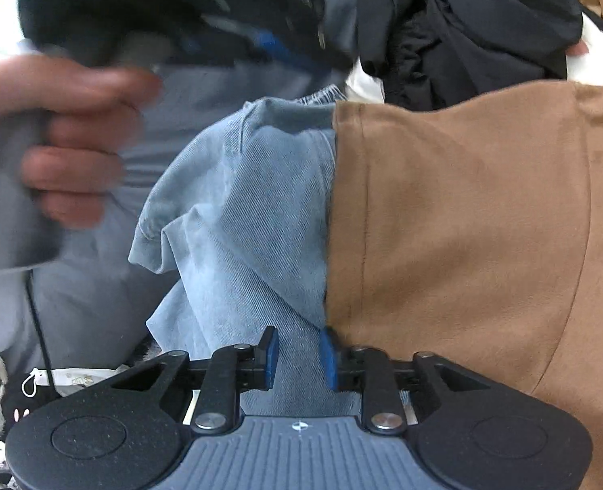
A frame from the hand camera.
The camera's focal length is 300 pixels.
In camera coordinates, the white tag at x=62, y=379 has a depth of 0.290 metres.
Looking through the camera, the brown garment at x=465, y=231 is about 0.141 metres away.
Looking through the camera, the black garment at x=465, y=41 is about 0.187 metres away.
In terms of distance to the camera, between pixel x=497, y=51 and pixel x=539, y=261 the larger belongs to pixel x=497, y=51.
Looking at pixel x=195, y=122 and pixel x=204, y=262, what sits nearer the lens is pixel x=204, y=262.
